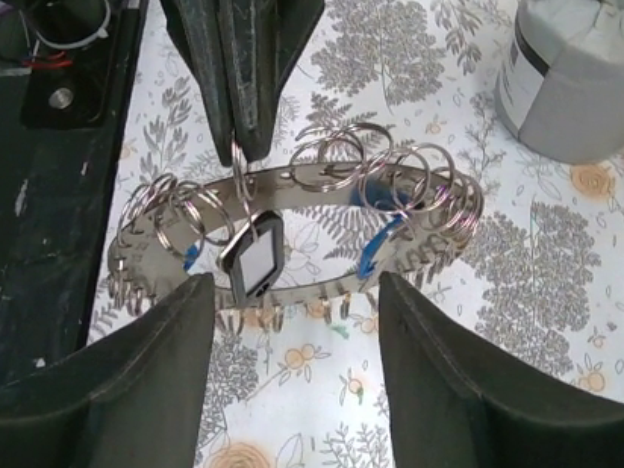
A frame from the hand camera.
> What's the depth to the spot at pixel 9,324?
40.7 cm.
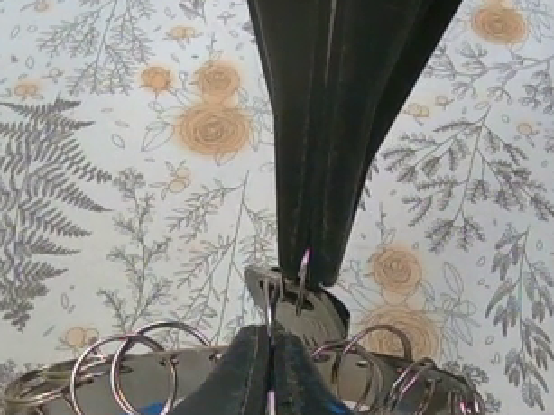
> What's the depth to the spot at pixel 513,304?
37.4 cm.
